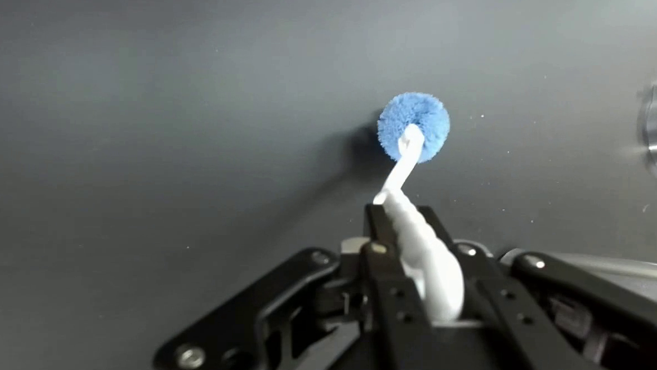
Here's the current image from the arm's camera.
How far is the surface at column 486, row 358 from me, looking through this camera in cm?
Its depth is about 8.6 cm.
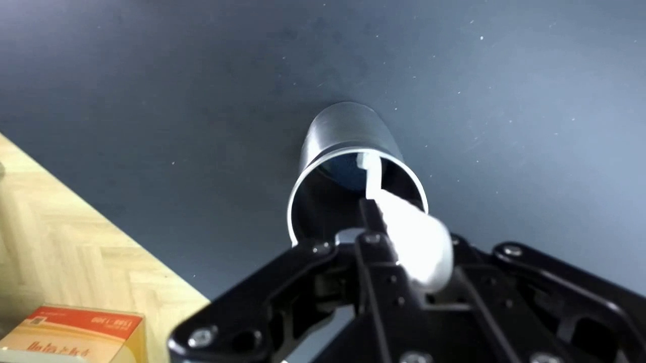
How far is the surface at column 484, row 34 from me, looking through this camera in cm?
Its depth is about 40.0 cm.
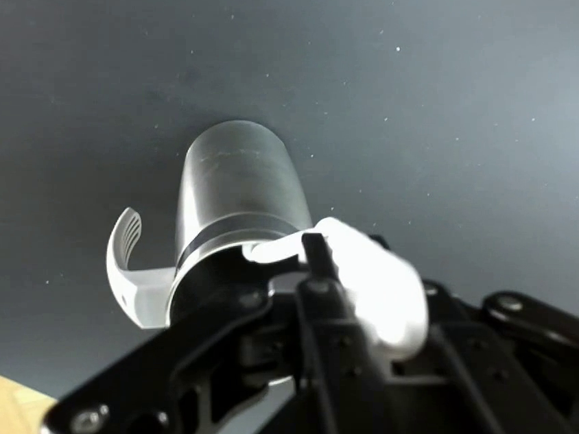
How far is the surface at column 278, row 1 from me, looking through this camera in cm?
Its depth is about 40.5 cm.
